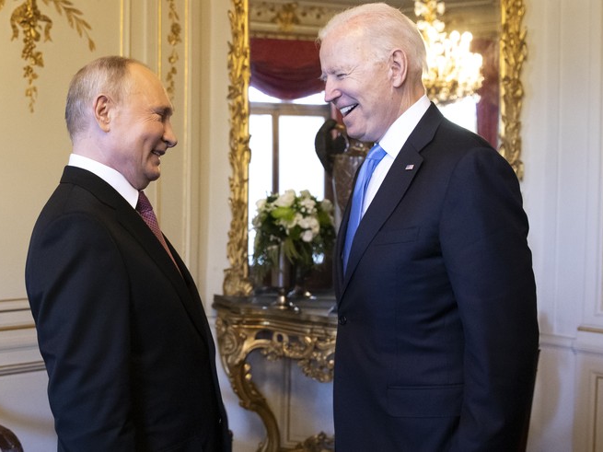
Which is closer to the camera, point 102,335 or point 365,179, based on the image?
point 102,335

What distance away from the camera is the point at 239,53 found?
13.1 feet

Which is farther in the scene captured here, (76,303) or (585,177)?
(585,177)

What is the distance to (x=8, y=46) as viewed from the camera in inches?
124

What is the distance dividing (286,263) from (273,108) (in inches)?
33.3

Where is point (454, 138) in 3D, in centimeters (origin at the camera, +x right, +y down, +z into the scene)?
(34, -19, 168)

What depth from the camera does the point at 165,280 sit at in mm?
1661

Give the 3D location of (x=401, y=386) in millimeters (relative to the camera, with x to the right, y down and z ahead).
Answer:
(220, 351, 1656)

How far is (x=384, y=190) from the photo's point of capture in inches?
67.2

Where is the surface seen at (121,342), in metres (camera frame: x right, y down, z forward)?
(-0.36, 0.23, 1.49)

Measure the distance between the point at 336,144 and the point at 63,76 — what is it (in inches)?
54.2

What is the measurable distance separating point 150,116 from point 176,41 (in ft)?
7.29

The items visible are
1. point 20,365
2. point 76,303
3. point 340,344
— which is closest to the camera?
point 76,303

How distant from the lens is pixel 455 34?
149 inches

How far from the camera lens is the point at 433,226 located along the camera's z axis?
1.59m

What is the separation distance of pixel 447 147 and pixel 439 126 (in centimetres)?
10

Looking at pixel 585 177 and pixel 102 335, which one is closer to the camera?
pixel 102 335

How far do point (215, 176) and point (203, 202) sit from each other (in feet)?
0.51

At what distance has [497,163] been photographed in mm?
1595

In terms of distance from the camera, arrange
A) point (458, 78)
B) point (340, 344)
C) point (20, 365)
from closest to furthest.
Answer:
point (340, 344)
point (20, 365)
point (458, 78)

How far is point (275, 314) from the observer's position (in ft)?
12.1

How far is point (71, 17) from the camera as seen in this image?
3.40 meters

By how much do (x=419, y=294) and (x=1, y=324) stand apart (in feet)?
7.08
